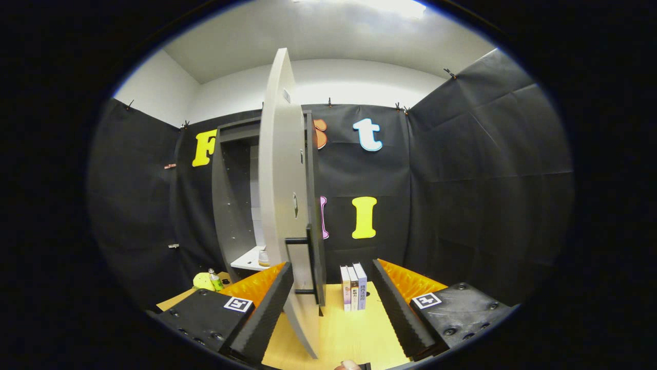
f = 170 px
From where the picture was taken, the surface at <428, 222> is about 34.8 inches away.
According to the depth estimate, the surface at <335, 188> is 40.0 inches from the camera.
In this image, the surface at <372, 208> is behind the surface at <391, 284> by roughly 36.9 inches.
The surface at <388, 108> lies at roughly 42.2 inches from the camera.
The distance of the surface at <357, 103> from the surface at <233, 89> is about 42.0 inches.
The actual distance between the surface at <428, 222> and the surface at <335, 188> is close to 24.5 inches.
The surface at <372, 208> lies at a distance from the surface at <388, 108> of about 33.8 inches.
